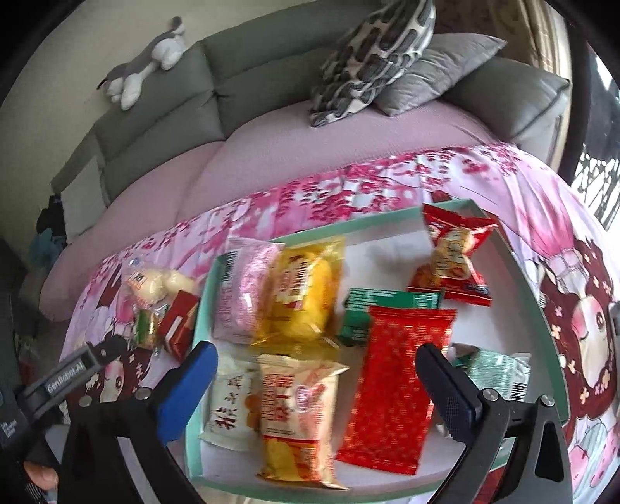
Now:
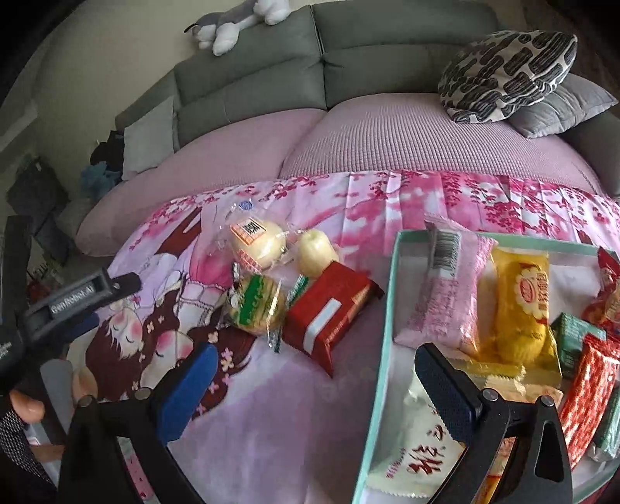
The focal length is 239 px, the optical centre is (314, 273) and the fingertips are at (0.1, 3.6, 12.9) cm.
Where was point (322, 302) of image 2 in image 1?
[172, 320]
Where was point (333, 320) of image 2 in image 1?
[177, 330]
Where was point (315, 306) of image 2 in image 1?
[169, 323]
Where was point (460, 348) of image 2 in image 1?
[247, 335]
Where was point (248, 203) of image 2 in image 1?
[138, 259]
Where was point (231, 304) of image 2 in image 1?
[133, 332]
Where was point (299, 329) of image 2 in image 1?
[164, 340]
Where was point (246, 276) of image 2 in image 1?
[138, 311]
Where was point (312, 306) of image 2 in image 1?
[168, 323]
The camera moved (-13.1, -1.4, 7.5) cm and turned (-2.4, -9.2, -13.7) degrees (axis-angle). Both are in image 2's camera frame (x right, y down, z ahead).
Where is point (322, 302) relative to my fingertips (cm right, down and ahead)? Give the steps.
Match in image 1: (172, 320)
Lens distortion: too large to triangulate
Depth ≈ 17.6 cm
Right of the camera = (x - centre x) · depth / focal length = (322 - 314) · 17.6 / 239 = 0.6 cm
Down from the camera = (y - centre y) · depth / focal length = (302 - 273) · 17.6 / 239 = 2.1 cm
Offset = (right, down, depth) - fingertips = (0.6, 2.1, 17.6) - (0.1, 3.6, 12.9) = (0.5, -1.5, 4.7) cm
Between the fingers? no
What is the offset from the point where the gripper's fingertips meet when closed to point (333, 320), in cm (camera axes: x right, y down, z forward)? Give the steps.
Match in image 1: (177, 330)
Lens distortion: too large to triangulate
Depth ≈ 16.5 cm
Right of the camera = (x - centre x) · depth / focal length = (333 - 314) · 16.5 / 239 = 1.3 cm
Down from the camera = (y - centre y) · depth / focal length = (320 - 273) · 16.5 / 239 = 3.2 cm
Offset = (right, down, depth) - fingertips = (1.3, 3.2, 16.5) - (0.1, 3.6, 12.9) = (1.2, -0.4, 3.6) cm
Between the fingers? no
